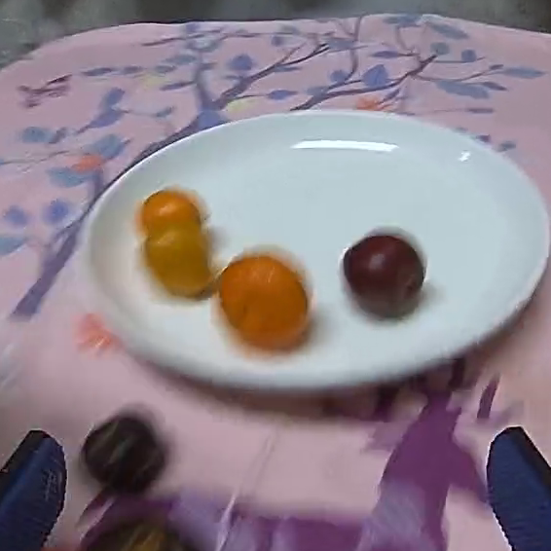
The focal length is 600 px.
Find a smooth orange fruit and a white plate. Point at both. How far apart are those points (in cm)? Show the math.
Smooth orange fruit: pixel (266, 304), depth ~ 26.1 cm
White plate: pixel (304, 186), depth ~ 38.9 cm
Offset across the image ~ 7.4 cm
Depth offset = 38.9 - 26.1 = 12.8 cm
Straight-line distance = sqrt(offset across the image**2 + depth offset**2) = sqrt(7.4**2 + 12.8**2) = 14.8 cm
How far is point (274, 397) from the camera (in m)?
0.26
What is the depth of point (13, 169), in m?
0.46
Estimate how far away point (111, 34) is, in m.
0.70
